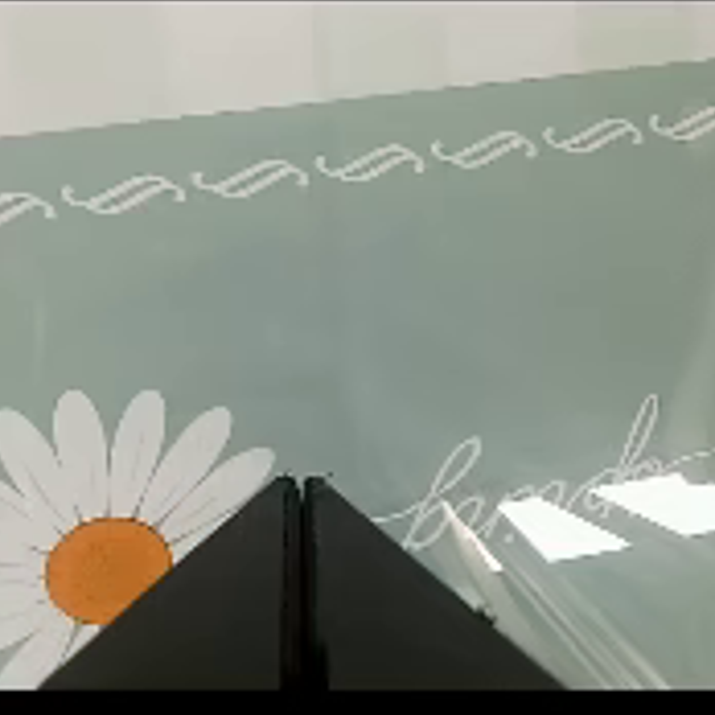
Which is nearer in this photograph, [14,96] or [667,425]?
[14,96]

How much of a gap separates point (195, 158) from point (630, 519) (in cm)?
19.7

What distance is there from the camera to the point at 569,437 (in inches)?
13.04

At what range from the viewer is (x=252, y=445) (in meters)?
0.30

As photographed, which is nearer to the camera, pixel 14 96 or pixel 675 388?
pixel 14 96

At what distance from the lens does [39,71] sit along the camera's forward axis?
0.813ft

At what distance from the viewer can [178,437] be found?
29.0cm

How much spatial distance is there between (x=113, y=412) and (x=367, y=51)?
0.12 meters

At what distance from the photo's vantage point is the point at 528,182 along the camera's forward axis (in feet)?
0.98

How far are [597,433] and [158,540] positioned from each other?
5.85 inches

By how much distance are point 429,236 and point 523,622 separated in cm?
14.6

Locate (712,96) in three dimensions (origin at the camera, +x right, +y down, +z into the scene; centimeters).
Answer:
(10.9, -8.0, 30.7)

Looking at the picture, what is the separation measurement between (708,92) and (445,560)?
0.558 ft

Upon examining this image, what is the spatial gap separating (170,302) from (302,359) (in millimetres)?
43

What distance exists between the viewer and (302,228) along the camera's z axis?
28.2cm

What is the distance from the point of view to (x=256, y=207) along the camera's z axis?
0.28 meters

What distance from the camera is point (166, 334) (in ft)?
0.92

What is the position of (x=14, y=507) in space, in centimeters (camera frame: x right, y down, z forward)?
(-9.9, 4.4, 28.2)

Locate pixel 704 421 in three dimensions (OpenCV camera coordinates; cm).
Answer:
(12.0, 2.2, 34.6)

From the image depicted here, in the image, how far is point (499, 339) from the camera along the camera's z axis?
31.2 centimetres
